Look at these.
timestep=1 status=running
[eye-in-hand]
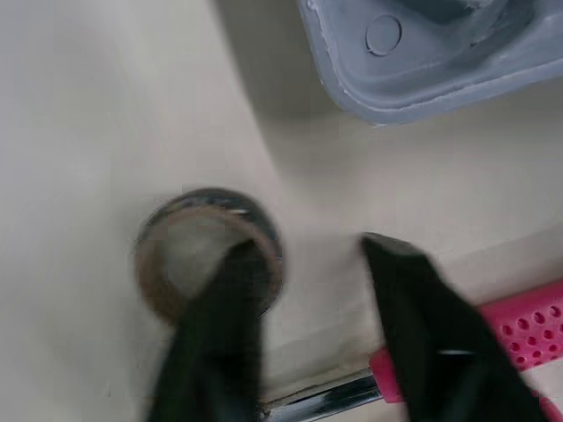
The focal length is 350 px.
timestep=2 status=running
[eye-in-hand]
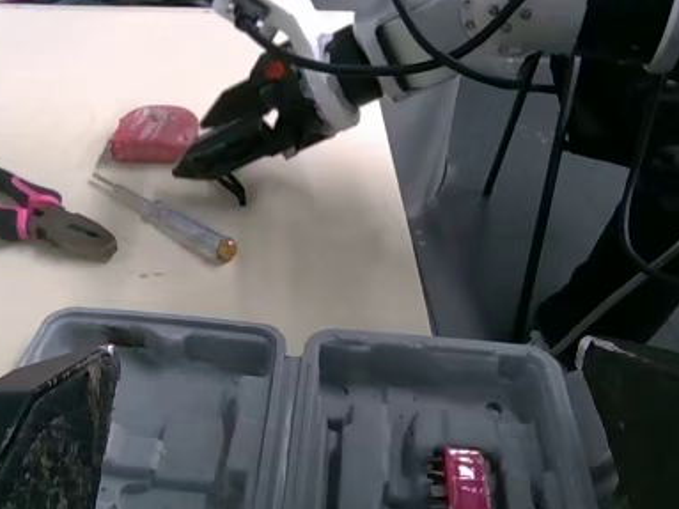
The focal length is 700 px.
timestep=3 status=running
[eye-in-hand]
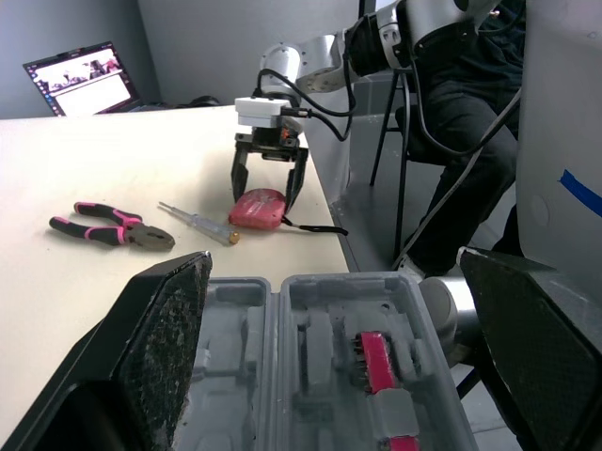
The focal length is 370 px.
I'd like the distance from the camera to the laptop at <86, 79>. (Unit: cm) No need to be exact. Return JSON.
{"answer_cm": 94}
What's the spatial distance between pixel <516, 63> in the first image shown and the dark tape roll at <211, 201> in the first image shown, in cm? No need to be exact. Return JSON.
{"answer_cm": 7}
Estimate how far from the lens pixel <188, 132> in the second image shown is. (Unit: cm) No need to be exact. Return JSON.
{"answer_cm": 49}
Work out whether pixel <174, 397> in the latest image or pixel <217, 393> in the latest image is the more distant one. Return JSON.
{"answer": "pixel <217, 393> in the latest image"}
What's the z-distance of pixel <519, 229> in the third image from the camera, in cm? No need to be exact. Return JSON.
{"answer_cm": 25}
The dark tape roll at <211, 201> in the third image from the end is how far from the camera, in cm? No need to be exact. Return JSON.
{"answer_cm": 8}
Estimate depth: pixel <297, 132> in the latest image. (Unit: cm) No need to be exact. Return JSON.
{"answer_cm": 40}
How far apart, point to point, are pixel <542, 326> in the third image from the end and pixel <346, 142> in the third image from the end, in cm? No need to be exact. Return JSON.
{"answer_cm": 8}
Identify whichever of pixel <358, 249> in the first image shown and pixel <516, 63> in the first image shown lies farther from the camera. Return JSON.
{"answer": "pixel <358, 249> in the first image shown"}
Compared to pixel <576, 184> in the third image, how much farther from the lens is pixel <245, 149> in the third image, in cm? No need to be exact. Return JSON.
{"answer_cm": 22}
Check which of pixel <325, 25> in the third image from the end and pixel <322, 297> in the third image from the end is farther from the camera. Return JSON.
{"answer": "pixel <322, 297> in the third image from the end"}
